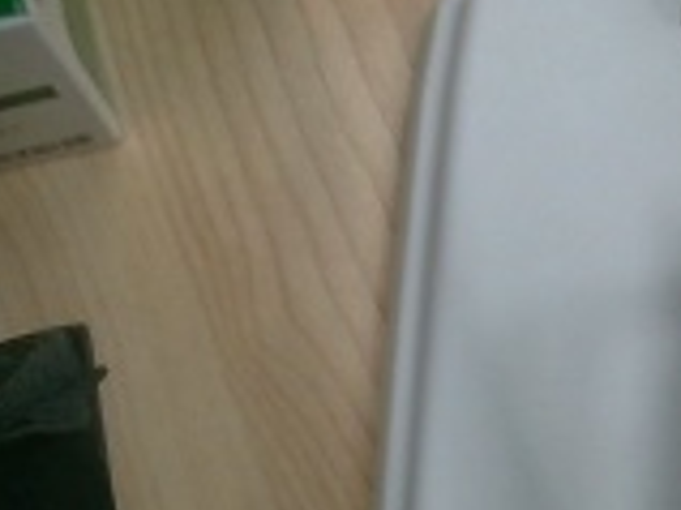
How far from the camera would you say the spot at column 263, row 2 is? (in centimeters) It's about 22.6 cm away.
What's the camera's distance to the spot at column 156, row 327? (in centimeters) It's 21.5 cm away.
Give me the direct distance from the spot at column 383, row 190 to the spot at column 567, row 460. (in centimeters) It comes to 7.6 cm.
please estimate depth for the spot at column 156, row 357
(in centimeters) Roughly 21.4 cm from the viewpoint.
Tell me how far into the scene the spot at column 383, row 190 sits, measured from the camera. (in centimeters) 22.2 cm.
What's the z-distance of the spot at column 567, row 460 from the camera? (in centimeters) It's roughly 18.9 cm from the lens.
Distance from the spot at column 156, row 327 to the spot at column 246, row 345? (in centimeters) Roughly 2.0 cm in a straight line.
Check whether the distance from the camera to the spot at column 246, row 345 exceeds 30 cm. nope
